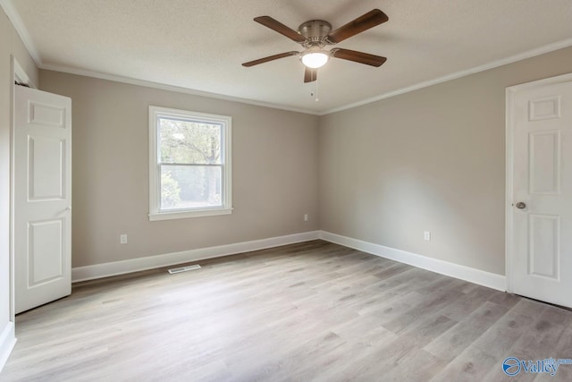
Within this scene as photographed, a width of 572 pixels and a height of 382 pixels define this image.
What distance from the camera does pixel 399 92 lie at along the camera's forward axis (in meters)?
4.04

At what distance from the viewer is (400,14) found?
2166mm

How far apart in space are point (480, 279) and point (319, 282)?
1883 millimetres

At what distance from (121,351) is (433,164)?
391 cm

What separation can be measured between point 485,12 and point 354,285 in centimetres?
282

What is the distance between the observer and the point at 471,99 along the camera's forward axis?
3299 millimetres

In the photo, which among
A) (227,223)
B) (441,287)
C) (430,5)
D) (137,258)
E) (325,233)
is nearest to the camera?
(430,5)

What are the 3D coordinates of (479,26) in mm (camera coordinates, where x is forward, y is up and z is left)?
(2322, 1379, -1622)

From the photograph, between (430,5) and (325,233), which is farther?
(325,233)

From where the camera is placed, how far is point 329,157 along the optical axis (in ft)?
17.5

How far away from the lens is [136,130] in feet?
12.1

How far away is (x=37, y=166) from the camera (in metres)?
2.66

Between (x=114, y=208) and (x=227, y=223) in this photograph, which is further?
(x=227, y=223)

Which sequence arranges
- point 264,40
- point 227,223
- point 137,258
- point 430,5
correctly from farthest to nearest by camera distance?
point 227,223, point 137,258, point 264,40, point 430,5

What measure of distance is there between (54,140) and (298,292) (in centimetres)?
296

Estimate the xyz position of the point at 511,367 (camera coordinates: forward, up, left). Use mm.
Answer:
(1879, -1194, -1531)

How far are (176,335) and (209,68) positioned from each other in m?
2.78

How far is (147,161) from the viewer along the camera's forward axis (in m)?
3.78

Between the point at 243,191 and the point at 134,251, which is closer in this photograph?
the point at 134,251

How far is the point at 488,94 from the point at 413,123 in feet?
3.04

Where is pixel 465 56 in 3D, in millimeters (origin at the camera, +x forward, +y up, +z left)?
(2912, 1409, -1884)

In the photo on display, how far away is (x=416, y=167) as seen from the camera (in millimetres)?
3898

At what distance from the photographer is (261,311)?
8.67ft
